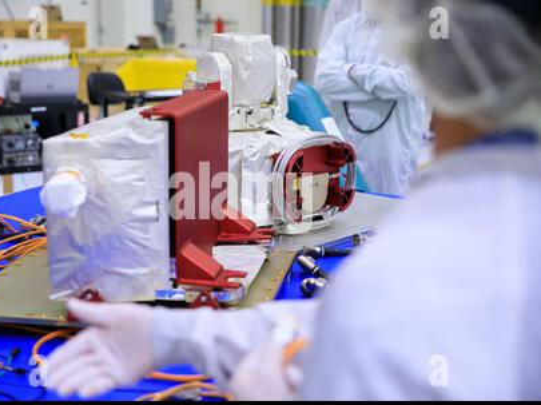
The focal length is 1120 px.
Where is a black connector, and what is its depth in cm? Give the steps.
Pixel: (325, 251)
Opposite edges: (301, 251), (353, 251)
Apparent span = 353 - 301 = 52 px
Real span ≈ 13.9 cm
Depth = focal length * real span / apparent span = 1120 * 13.9 / 52 = 299.4 cm
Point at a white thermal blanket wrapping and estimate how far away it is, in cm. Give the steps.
Pixel: (110, 209)
Opposite edges: (107, 300), (114, 116)
Apparent span = sqrt((114 - 107)^2 + (300 - 116)^2) = 184 px
Real span ≈ 39.7 cm
Depth = focal length * real span / apparent span = 1120 * 39.7 / 184 = 241.7 cm
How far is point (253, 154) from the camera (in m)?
3.038
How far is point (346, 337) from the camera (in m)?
1.700
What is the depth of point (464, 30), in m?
1.740
